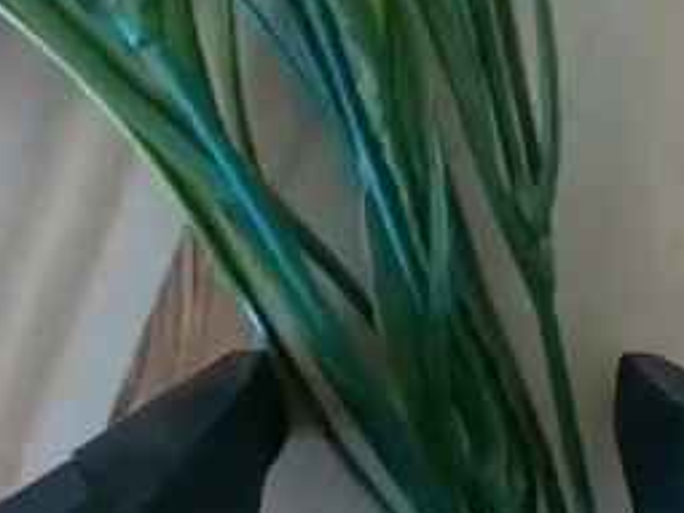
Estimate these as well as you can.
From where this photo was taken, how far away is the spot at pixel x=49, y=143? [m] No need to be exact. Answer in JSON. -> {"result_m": 0.10}
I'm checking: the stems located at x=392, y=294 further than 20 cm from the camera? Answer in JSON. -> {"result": false}
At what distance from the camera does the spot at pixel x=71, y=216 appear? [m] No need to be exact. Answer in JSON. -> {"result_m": 0.10}
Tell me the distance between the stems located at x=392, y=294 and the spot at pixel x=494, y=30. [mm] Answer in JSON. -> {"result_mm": 32}
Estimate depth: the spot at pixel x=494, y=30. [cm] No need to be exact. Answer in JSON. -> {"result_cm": 10}
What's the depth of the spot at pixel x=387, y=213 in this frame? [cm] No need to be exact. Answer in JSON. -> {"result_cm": 10}
